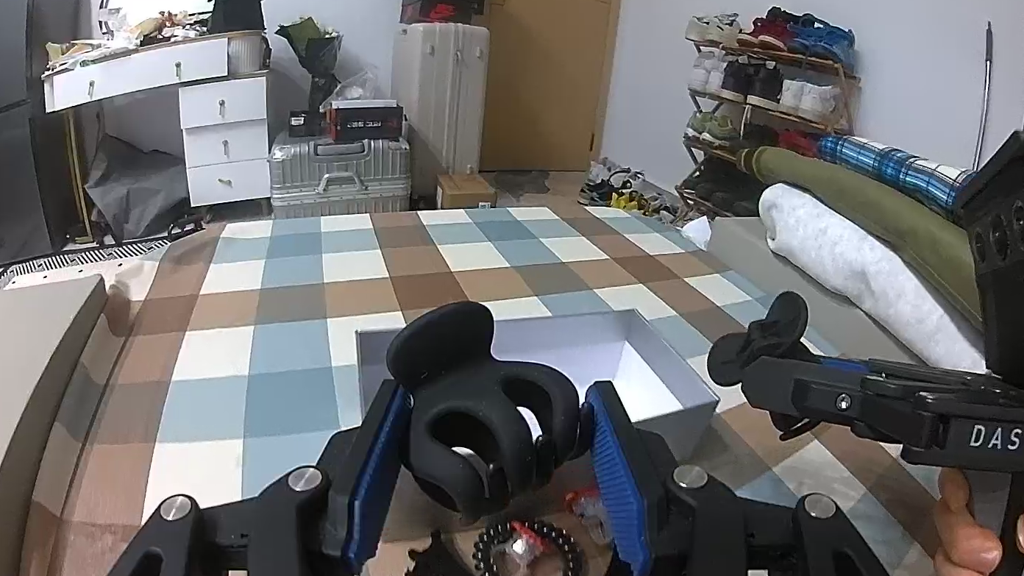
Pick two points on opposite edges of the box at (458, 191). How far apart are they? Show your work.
Actual size ≈ 20.4 cm
Edges: (436, 191), (495, 191)
Size in the image = 495 − 436 = 59 px
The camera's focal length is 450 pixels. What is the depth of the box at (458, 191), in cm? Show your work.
Depth = focal length × actual size / size in the image = 450 × 20.4 / 59 = 155.6 cm
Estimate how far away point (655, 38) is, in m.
1.940
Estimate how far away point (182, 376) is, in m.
0.269
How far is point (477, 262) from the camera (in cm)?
47.8
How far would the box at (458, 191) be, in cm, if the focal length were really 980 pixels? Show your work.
Depth = focal length × actual size / size in the image = 980 × 20.4 / 59 = 338.8 cm
